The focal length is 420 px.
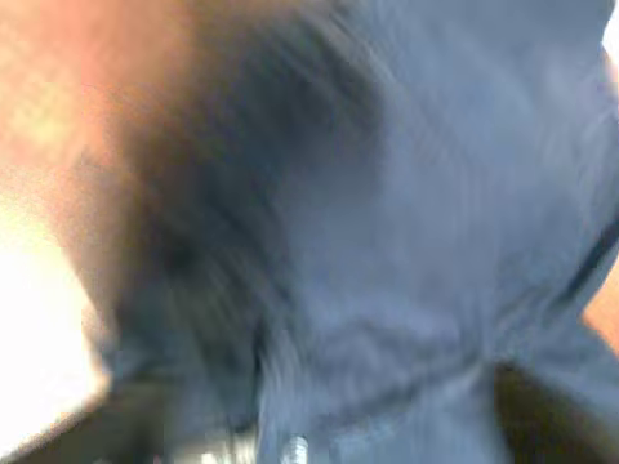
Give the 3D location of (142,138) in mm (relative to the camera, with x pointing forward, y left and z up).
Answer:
(212, 82, 46)

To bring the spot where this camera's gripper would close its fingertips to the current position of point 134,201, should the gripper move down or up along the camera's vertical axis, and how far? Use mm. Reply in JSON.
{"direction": "up", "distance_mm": 49}

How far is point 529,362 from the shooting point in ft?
1.202

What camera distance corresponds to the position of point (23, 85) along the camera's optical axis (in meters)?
0.190

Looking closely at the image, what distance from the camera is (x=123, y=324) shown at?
210mm

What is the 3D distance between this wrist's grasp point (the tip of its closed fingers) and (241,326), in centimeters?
15.1

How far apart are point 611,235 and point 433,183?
24.5cm

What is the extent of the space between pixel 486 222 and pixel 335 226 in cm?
14.6

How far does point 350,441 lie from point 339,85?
233mm

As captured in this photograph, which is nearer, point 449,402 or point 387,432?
point 387,432

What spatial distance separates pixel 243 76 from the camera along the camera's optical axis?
23.4 cm

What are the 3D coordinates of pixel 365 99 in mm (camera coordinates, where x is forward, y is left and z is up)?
(268, -37, 85)

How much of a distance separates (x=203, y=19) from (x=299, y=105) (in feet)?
0.222

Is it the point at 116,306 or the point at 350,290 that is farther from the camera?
the point at 350,290

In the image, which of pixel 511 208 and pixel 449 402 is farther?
pixel 511 208

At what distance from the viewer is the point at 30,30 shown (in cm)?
19.0

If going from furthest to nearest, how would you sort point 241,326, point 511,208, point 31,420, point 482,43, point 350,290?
point 511,208, point 482,43, point 350,290, point 241,326, point 31,420

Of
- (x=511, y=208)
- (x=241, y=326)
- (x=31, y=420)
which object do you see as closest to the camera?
(x=31, y=420)

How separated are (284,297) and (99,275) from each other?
0.099 metres

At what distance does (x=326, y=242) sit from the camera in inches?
10.40

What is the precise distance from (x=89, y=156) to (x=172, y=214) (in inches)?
1.80

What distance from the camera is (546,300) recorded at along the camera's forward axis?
1.231 ft

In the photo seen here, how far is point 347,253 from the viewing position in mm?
273

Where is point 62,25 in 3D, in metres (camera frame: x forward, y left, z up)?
(0.196, 0.112, 0.094)

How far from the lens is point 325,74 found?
256mm

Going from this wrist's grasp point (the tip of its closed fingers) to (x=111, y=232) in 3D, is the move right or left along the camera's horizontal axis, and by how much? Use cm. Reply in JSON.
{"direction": "left", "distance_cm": 10.0}

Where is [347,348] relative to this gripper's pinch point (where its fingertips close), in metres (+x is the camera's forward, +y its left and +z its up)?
(0.183, -0.021, -0.044)
